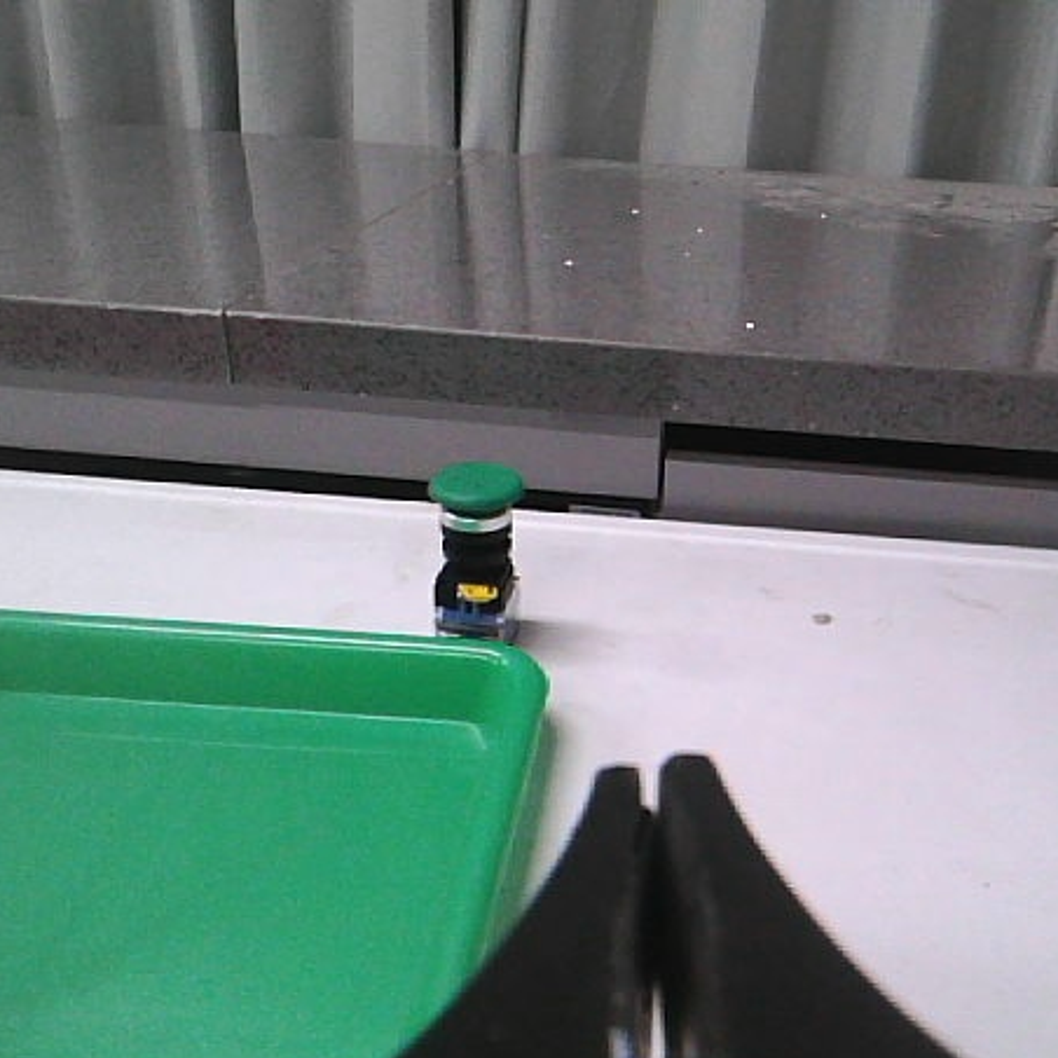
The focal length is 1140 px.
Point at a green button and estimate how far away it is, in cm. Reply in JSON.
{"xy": [473, 485], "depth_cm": 45.5}
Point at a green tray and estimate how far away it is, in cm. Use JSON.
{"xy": [214, 855], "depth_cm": 37.4}
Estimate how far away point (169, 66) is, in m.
1.125
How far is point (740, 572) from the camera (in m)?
0.560
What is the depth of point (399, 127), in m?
1.130
